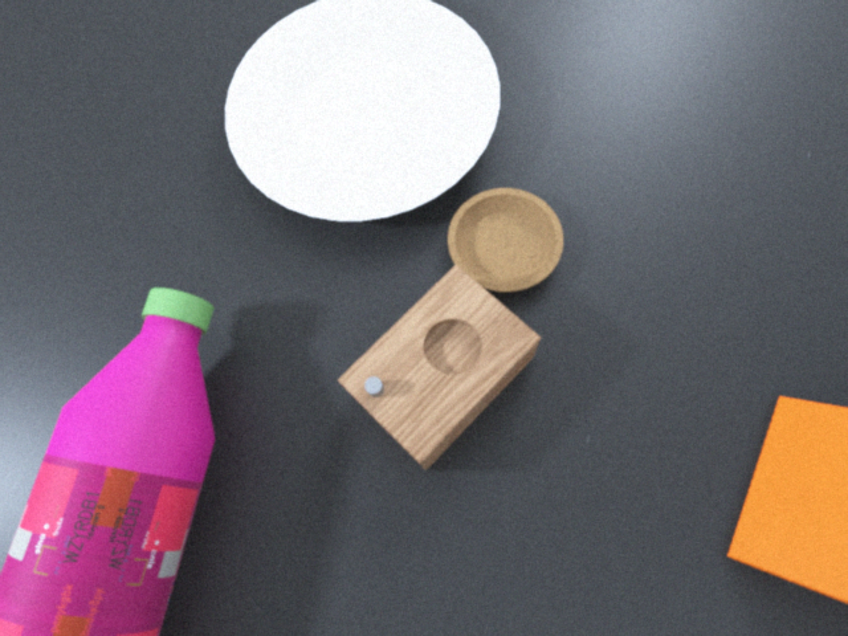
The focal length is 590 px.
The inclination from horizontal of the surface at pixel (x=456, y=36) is 31 deg.
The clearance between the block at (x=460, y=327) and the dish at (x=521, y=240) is 6 mm.
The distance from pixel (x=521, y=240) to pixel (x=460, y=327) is 71 mm.
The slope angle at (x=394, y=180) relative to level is 26 deg.
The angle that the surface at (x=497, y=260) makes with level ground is 0 deg.
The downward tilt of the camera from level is 71 deg.
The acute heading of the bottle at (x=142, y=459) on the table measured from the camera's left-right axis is 80 deg.
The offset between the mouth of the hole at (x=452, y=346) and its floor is 6 mm.
